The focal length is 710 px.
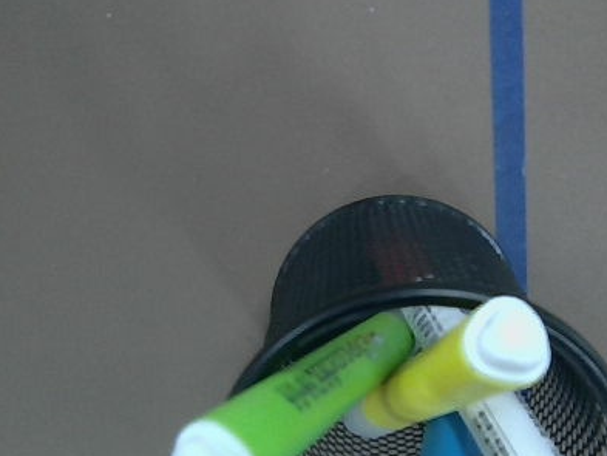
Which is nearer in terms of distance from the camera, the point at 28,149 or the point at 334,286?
the point at 334,286

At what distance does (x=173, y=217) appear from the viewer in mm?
232

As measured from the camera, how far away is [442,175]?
224 mm

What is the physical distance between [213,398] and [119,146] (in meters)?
0.091

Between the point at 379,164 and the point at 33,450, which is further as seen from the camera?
the point at 33,450

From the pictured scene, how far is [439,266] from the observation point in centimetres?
15.8

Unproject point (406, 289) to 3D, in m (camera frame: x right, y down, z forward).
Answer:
(0.021, 0.012, 0.142)

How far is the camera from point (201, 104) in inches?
8.77

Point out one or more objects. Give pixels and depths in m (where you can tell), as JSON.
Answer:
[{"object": "green pen", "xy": [295, 413], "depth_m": 0.128}, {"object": "black mesh cup", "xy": [309, 272]}, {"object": "brown table", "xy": [81, 93], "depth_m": 0.224}, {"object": "yellow pen", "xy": [459, 365], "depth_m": 0.123}]

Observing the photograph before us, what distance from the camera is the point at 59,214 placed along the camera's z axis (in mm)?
234

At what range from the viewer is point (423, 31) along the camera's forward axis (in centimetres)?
21.4

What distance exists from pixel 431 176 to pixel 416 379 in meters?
0.095

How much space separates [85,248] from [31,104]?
1.87 inches

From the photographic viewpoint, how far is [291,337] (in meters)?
0.140

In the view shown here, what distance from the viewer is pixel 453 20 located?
0.697 feet

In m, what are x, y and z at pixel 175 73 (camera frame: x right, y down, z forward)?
(-0.039, -0.047, 0.221)

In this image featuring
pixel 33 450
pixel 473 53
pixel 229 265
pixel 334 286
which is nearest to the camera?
pixel 334 286

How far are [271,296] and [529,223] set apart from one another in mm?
87
